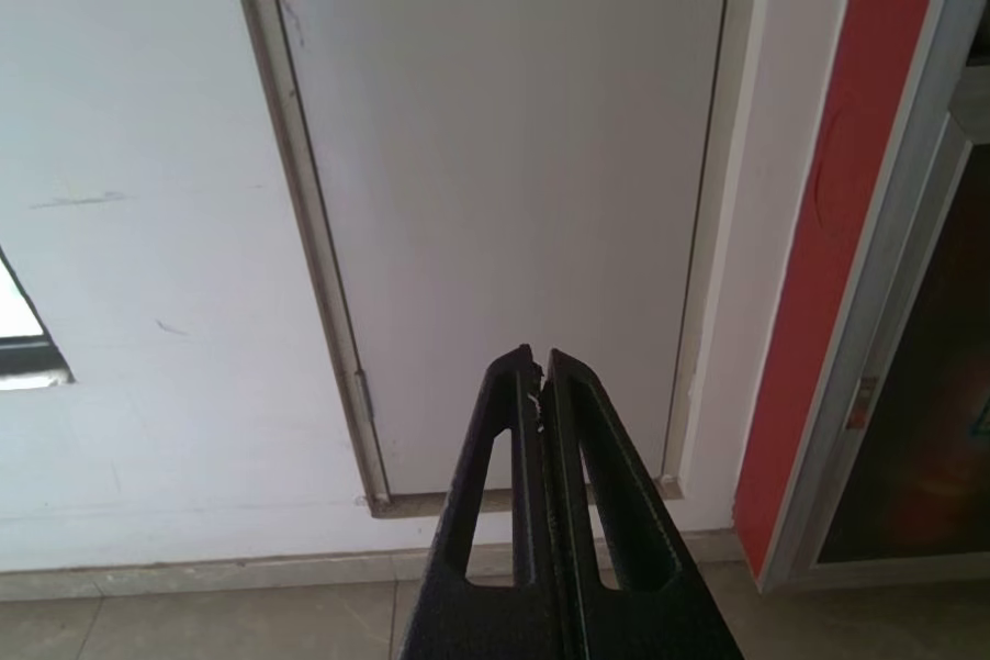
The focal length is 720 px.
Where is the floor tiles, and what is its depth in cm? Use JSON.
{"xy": [102, 658], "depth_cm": 136.6}
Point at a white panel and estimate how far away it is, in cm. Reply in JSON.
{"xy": [495, 220], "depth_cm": 99.6}
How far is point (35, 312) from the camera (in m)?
1.059
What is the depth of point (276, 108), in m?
0.883
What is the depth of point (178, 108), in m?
0.867
